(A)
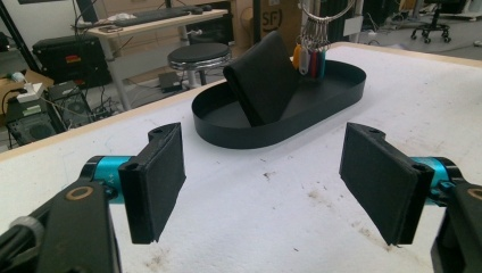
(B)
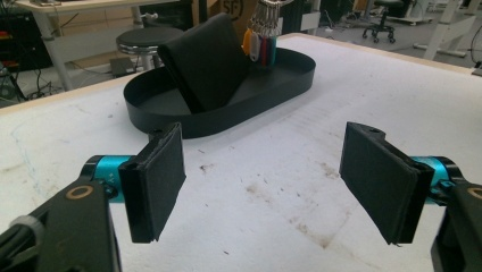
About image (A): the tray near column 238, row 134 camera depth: 28.1 cm
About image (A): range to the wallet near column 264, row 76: 33.4 cm
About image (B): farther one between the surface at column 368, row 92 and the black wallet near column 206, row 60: the surface at column 368, row 92
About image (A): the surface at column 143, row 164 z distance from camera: 7.2 cm
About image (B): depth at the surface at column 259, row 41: 40.1 cm
